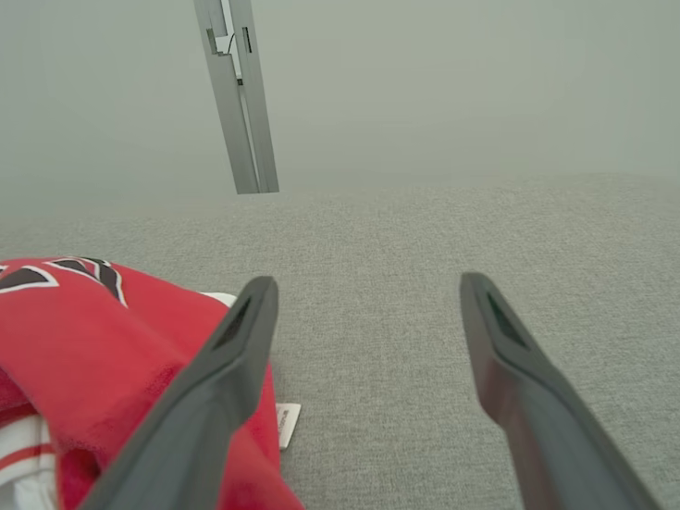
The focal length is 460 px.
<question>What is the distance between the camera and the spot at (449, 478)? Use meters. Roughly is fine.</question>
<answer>0.20 m.</answer>
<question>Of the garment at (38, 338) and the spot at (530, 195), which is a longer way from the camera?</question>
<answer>The spot at (530, 195).</answer>
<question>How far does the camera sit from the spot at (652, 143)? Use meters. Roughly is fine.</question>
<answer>0.74 m.</answer>
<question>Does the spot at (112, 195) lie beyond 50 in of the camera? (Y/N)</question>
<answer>N.</answer>
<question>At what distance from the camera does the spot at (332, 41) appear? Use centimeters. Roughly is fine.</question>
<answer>67 cm.</answer>
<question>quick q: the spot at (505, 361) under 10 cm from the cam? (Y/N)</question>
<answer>Y.</answer>
